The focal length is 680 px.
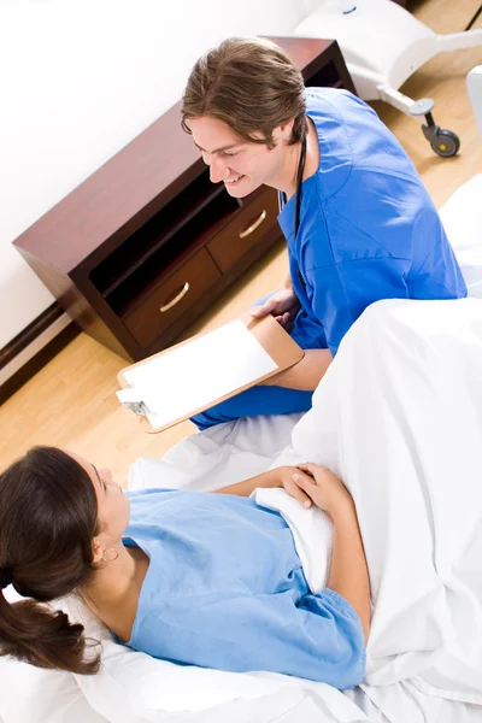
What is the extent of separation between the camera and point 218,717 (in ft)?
2.84

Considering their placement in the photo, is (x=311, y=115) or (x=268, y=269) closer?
(x=311, y=115)

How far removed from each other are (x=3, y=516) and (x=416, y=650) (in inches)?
25.0

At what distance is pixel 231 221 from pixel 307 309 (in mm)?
910

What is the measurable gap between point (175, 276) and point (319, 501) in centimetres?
137

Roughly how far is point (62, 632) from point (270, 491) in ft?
1.44

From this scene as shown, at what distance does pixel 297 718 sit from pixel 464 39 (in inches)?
108

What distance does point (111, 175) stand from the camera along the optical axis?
2441 mm

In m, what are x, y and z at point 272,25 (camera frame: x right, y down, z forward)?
(0.14, -1.50, 3.05)

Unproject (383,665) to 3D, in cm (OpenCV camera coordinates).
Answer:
(22, 47, 104)

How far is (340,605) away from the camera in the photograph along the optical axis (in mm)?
1038

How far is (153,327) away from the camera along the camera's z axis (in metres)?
2.39

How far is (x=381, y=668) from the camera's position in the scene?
104 centimetres

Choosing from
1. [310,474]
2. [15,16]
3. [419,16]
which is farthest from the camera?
[419,16]

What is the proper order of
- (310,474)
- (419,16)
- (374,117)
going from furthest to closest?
(419,16) → (374,117) → (310,474)

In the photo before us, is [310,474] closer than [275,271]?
Yes

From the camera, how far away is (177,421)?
4.98 ft

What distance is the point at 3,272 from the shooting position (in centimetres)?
248

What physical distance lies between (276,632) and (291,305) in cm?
94

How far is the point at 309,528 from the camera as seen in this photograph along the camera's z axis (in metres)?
1.16

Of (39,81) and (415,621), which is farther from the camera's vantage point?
(39,81)

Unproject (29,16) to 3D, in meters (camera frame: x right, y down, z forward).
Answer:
(-0.72, -1.17, 2.30)

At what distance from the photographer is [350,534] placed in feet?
3.60
